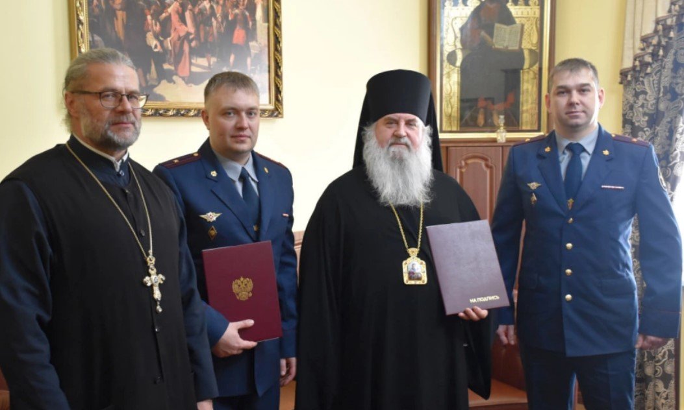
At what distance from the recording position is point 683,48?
4.07 meters

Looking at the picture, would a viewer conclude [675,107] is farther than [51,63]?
Yes

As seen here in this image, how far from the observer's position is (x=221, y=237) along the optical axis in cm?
241

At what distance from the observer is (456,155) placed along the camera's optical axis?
465cm

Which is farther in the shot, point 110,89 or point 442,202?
point 442,202

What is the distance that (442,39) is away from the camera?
484 centimetres

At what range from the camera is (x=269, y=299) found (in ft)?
7.84

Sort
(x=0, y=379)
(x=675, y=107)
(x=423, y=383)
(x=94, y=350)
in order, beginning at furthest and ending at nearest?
1. (x=675, y=107)
2. (x=0, y=379)
3. (x=423, y=383)
4. (x=94, y=350)

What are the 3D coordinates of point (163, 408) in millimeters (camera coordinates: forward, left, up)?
(1949, 540, -616)

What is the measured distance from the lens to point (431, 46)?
4.84 m

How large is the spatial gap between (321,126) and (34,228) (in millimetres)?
3030

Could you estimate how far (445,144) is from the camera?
4.71 meters

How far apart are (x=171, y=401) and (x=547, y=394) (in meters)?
1.59

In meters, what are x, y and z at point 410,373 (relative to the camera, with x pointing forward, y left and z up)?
(2.50, -0.27, -0.66)

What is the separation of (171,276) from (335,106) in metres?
2.80

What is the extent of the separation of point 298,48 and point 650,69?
2.36 metres

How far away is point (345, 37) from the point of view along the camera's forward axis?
183 inches

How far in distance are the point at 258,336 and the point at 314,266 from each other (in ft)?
1.17

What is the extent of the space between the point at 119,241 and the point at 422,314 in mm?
1175

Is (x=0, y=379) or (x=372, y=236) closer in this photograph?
(x=372, y=236)

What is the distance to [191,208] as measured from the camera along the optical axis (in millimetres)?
2416

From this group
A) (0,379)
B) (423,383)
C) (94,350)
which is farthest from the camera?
(0,379)

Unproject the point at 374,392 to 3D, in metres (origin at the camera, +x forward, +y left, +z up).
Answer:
(2.53, -0.13, -0.74)
